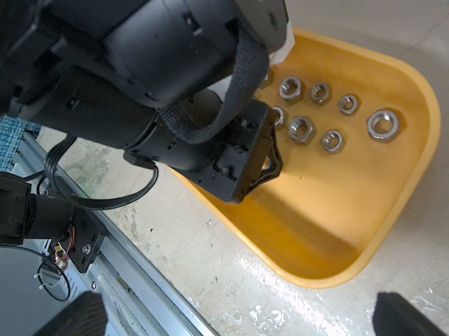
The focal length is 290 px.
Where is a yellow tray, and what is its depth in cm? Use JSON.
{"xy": [313, 221], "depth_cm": 27.0}
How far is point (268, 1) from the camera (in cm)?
10.6
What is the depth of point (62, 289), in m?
0.456
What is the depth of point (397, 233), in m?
0.233
